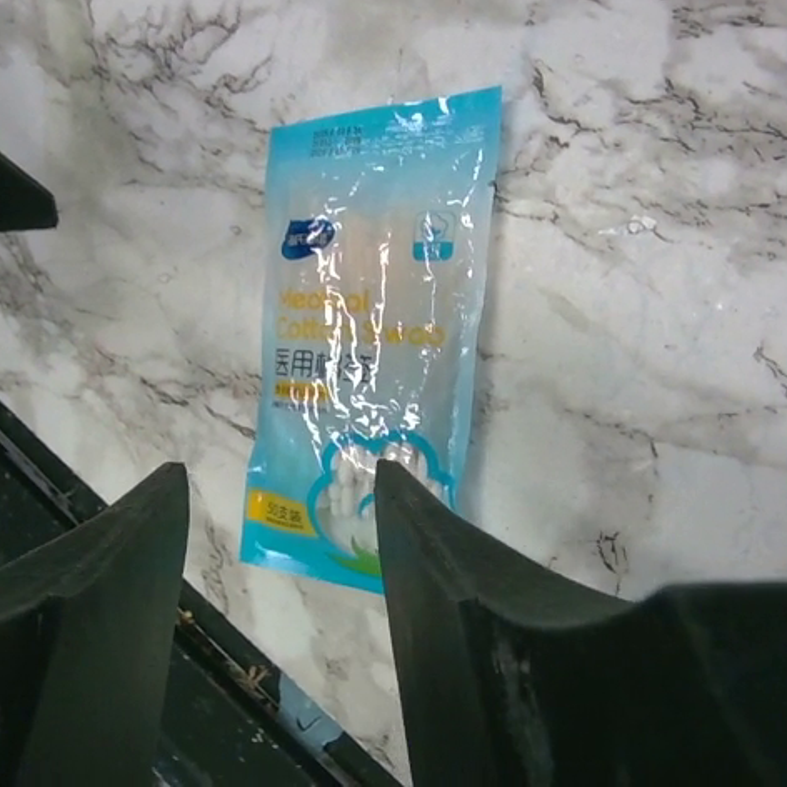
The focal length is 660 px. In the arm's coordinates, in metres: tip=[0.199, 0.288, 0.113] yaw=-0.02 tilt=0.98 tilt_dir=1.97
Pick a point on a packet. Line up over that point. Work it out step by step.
Packet: pixel (377, 194)
Going straight down, the gripper lands at: (422, 445)
Gap right in the picture ≈ -0.018 m
Gap up in the picture ≈ 0.090 m
Picture right, in the arm's axes = (cos(yaw), sin(yaw)) = (cos(-0.02), sin(-0.02)) = (1.000, -0.020)
Picture up, in the arm's axes = (-sin(yaw), cos(yaw)) = (0.020, 1.000)
Move = gap right * picture right + gap up * picture up = -0.018 * (1.000, -0.020) + 0.090 * (0.020, 1.000) = (-0.016, 0.090) m
New position = tip + move = (0.199, 0.288) + (-0.016, 0.090) = (0.183, 0.378) m
Length of the move = sqrt((-0.016)^2 + 0.090^2) = 0.091 m
Already lined up (within 0.02 m)? 0.091 >= 0.02, so no
